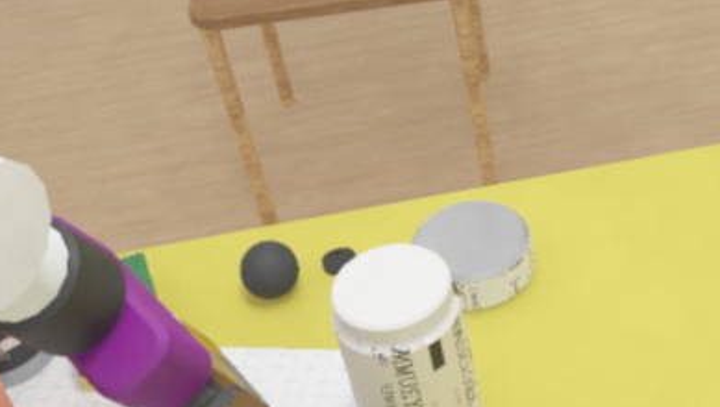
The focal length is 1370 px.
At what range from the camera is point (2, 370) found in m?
0.978

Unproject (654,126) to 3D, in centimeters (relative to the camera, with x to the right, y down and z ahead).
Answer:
(52.3, -13.7, 240.2)

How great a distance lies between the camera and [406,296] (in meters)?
0.793

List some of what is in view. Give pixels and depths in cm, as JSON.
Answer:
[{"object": "jar", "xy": [408, 356], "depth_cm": 78.9}, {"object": "ball", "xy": [269, 269], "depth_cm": 97.9}]

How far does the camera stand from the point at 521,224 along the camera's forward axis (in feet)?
3.165

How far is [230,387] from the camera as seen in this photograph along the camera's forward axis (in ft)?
2.770

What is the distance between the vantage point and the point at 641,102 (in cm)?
246.0

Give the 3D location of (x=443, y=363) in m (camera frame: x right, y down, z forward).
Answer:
(0.049, 0.094, 0.805)

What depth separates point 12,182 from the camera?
2.057ft

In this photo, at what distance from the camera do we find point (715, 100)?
95.43 inches

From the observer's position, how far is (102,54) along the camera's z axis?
292.0 cm
